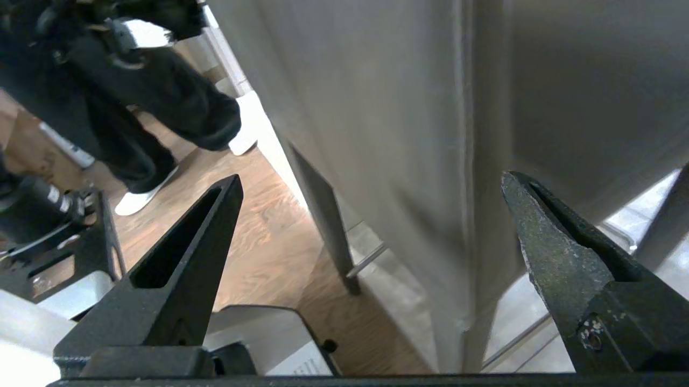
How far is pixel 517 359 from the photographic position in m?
0.667

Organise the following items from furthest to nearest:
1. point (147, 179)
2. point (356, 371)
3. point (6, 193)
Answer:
point (147, 179) → point (356, 371) → point (6, 193)

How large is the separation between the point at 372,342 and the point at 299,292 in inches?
9.25

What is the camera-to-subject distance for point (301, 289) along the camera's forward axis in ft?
2.935

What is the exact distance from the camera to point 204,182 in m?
1.382

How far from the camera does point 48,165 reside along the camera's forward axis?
1602 mm

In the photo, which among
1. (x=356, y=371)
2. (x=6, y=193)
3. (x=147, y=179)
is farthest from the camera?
(x=147, y=179)

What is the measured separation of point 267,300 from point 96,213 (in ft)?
1.482

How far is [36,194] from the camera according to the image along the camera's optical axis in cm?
52.5

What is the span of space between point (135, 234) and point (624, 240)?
159.8 cm

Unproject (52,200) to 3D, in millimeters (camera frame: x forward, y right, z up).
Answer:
(550, -475, -7)

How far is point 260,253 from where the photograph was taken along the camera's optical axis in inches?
39.72

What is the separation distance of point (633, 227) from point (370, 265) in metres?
0.606

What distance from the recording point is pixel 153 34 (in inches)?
17.00

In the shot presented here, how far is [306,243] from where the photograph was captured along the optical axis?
991 millimetres

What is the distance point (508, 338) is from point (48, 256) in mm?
842

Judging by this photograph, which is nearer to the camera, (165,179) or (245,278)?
(245,278)

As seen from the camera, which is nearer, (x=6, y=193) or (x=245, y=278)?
(x=6, y=193)

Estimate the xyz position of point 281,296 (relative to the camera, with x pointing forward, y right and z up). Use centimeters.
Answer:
(89.7, -17.1, -26.1)

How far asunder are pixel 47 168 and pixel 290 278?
1449 millimetres

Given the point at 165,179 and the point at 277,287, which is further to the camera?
the point at 165,179

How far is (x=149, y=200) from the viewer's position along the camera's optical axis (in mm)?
1509

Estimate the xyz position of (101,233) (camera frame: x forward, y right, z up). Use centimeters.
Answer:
(57.3, -41.2, -6.2)
